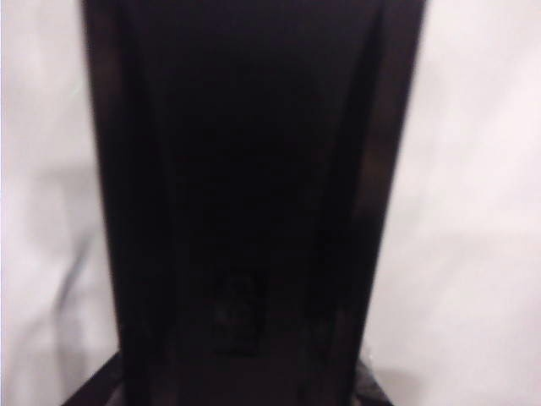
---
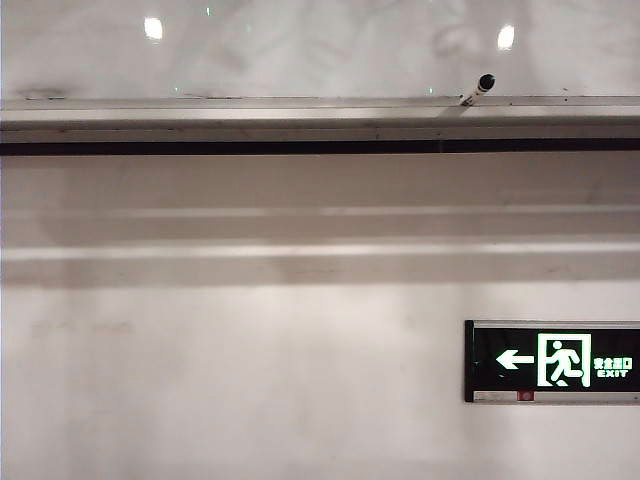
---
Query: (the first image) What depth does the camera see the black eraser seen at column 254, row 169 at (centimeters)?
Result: 6.7 cm
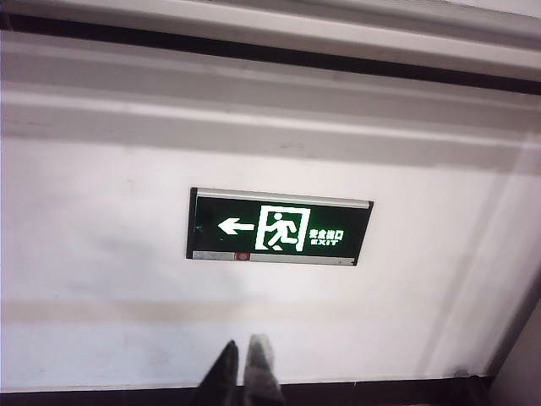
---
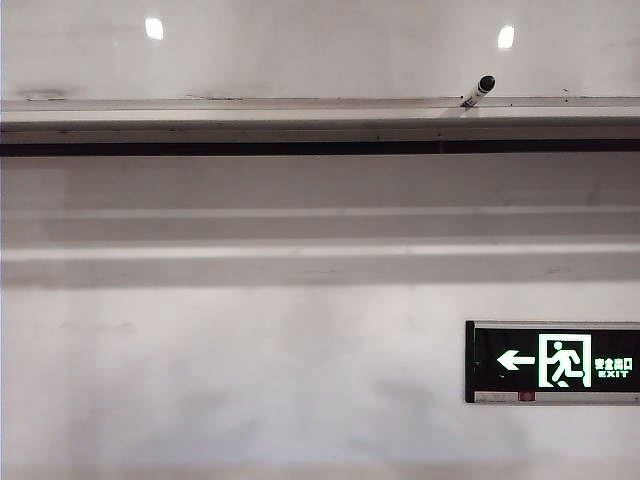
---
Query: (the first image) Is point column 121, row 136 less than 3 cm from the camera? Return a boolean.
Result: false
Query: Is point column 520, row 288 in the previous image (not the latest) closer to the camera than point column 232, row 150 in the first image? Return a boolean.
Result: false
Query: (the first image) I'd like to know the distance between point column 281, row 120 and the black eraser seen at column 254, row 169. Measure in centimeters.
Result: 1.0 cm
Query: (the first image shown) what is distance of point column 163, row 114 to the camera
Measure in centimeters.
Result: 6.4 cm
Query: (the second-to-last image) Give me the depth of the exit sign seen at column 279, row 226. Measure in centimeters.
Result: 81.0 cm
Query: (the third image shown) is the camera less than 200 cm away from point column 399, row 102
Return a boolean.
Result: true
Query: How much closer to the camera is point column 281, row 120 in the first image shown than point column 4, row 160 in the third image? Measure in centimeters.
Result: 60.3 cm
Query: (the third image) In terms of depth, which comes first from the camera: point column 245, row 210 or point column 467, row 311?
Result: point column 245, row 210
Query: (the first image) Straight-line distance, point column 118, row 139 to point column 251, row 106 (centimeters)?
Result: 2.3 cm
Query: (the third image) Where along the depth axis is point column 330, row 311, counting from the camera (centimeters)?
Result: 96.5 cm
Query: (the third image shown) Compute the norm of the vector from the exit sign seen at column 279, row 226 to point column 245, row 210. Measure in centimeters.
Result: 8.3 cm
